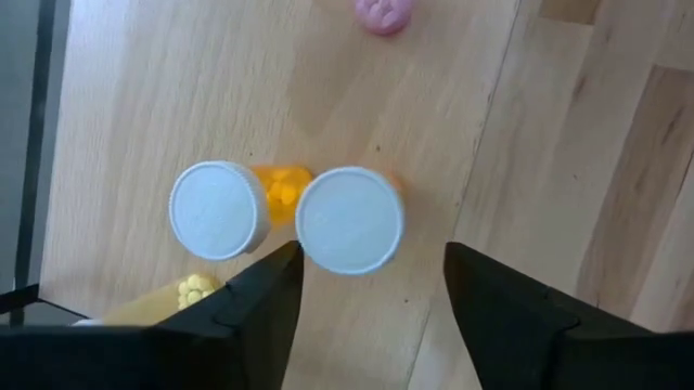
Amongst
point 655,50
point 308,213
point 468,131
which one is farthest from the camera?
point 655,50

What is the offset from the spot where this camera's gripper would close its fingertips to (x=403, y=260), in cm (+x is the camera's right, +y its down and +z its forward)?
(1.1, 0.5, 2.7)

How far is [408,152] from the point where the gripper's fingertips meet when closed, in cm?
4.4

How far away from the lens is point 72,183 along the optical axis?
166 millimetres

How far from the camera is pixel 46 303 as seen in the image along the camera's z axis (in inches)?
7.13

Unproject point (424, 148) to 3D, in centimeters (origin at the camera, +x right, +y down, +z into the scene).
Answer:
(2.8, -1.8, 13.1)

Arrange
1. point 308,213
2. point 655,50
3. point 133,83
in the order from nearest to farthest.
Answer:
point 308,213 < point 133,83 < point 655,50

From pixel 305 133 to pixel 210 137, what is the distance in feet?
0.14

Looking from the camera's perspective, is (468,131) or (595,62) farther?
(595,62)

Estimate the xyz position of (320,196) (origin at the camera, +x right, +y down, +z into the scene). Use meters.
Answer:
(-0.007, 0.000, 0.086)

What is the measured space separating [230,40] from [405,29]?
7.0 cm

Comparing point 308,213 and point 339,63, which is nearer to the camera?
point 308,213

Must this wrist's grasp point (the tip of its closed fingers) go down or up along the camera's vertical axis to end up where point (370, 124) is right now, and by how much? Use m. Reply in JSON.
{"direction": "up", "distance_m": 0.047}

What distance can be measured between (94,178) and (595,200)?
0.31 meters

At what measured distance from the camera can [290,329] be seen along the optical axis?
0.289ft

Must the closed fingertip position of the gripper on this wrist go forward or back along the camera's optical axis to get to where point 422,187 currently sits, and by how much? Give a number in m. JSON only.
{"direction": "forward", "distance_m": 0.023}

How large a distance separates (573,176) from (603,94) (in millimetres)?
60

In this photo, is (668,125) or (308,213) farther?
(668,125)

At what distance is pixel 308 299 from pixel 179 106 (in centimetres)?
9.8

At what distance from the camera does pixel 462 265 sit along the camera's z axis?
0.298 feet

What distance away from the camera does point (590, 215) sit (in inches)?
10.09

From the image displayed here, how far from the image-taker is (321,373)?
147mm

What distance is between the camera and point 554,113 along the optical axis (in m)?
0.25

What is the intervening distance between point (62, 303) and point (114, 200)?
0.212 feet

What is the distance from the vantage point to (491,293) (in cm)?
7.8

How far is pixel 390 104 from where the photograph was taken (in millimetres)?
131

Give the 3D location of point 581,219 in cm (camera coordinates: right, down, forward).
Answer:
(17.2, 1.6, 25.8)
